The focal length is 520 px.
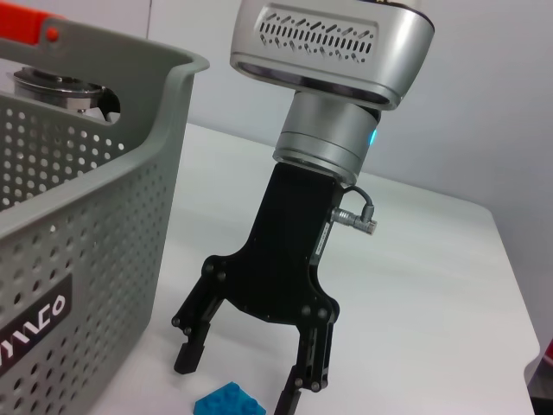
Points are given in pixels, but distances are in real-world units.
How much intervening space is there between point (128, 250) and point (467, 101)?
65.2 centimetres

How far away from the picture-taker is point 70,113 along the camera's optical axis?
0.375 metres

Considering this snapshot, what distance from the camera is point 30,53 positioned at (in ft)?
1.200

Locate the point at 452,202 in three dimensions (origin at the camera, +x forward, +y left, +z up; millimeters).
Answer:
(803, -275, 12)

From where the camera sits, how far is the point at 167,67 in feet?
1.115

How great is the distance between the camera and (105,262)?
0.839 ft

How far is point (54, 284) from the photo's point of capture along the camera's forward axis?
0.701 ft

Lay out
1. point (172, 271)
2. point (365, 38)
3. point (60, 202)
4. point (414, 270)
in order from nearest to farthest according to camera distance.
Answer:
point (60, 202)
point (365, 38)
point (172, 271)
point (414, 270)

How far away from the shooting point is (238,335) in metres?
0.395

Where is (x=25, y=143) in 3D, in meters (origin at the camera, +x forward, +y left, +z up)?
(0.390, 0.180, 0.050)

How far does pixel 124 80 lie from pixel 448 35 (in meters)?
0.565

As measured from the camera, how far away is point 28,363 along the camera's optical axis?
0.212 m

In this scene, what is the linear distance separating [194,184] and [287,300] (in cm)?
37.5

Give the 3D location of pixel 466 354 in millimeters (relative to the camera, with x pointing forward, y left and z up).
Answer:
(440, -162, -120)

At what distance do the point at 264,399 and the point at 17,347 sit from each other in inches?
7.10

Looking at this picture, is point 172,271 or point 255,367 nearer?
point 255,367

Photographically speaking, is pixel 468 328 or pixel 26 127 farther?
pixel 468 328

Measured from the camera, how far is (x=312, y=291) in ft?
0.967

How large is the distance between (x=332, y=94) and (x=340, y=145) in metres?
0.032

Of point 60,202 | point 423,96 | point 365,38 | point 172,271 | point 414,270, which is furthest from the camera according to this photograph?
point 423,96

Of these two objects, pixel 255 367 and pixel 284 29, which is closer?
pixel 284 29

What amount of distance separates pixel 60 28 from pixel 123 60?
51 millimetres

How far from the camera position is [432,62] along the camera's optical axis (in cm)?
78.1
